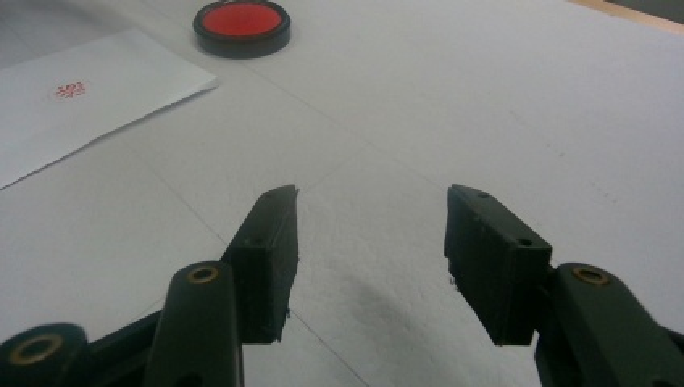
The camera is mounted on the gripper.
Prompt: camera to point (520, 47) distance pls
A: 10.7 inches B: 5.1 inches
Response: A: 10.7 inches

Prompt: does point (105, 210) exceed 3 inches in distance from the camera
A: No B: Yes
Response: B: Yes

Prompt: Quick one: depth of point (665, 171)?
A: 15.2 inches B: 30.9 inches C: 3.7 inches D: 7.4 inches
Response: D: 7.4 inches

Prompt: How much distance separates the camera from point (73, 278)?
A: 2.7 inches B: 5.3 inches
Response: B: 5.3 inches

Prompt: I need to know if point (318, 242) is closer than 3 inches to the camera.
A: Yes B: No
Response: B: No

